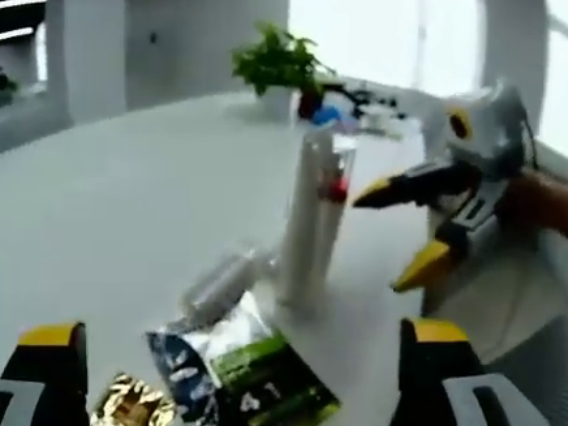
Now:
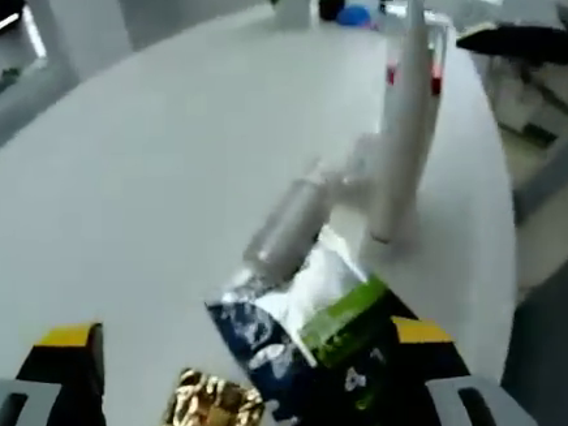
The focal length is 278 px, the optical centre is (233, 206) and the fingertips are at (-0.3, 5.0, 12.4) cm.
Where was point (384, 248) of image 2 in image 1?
[292, 314]
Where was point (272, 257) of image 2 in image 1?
[202, 306]
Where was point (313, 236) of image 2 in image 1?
[236, 297]
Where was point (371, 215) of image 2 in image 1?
[278, 289]
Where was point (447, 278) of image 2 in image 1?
[342, 343]
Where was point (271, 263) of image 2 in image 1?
[200, 311]
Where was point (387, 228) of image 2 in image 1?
[290, 298]
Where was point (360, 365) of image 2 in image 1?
[256, 392]
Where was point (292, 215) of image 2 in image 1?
[223, 279]
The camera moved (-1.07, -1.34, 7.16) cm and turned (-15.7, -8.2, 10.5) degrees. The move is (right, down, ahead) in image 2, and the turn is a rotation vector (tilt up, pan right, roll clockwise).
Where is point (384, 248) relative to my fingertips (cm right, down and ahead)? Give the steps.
In image 1: (292, 314)
Lens distortion: too large to triangulate
Depth by eye ≈ 19.4 cm
Right of the camera ≈ 12.0 cm
Down from the camera ≈ 3.3 cm
Offset = (right, down, depth) - fingertips = (12.0, 3.3, 19.4) - (-0.3, 5.0, 12.4) = (12.3, -1.7, 7.0) cm
Would closing now pinch that exact spot? no
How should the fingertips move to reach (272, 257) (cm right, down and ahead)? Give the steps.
In image 1: (202, 306)
Lens distortion: too large to triangulate
Depth by eye ≈ 18.5 cm
Right of the camera = (x - centre x) × depth / focal length = (272 - 233) × 18.5 / 278 = 2.6 cm
Down from the camera = (y - centre y) × depth / focal length = (257 - 206) × 18.5 / 278 = 3.4 cm
Offset = (right, down, depth) - fingertips = (2.6, 3.4, 18.5) - (-0.3, 5.0, 12.4) = (2.9, -1.6, 6.1) cm
Would closing now pinch that exact spot? no
